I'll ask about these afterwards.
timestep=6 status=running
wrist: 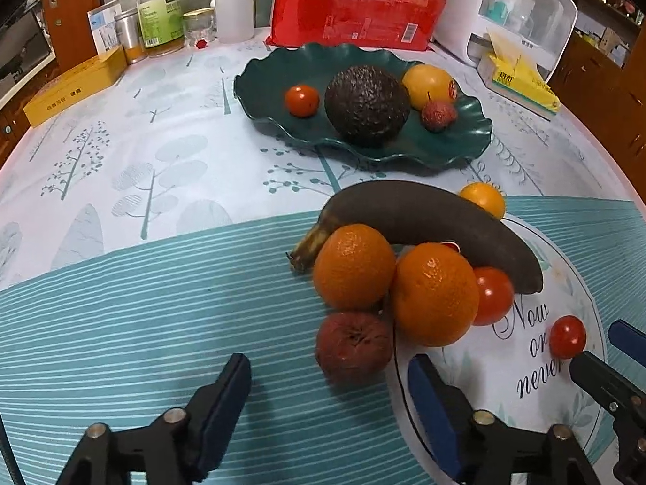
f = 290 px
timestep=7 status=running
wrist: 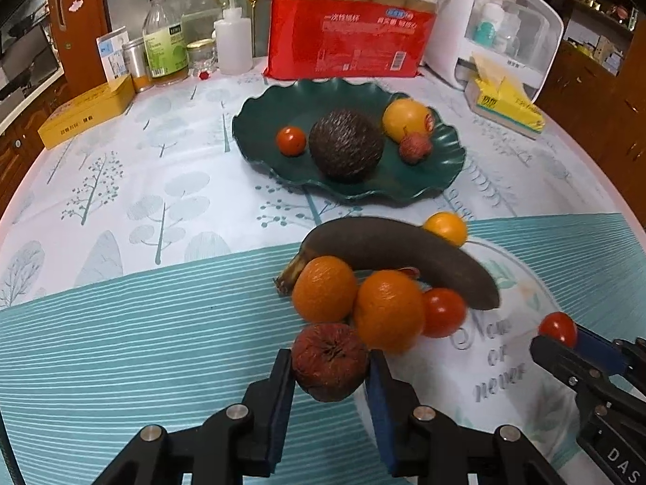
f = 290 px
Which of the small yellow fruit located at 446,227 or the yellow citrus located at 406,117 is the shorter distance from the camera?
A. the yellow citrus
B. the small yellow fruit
B.

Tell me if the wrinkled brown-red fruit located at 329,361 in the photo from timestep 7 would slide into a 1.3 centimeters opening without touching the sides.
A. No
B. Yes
A.

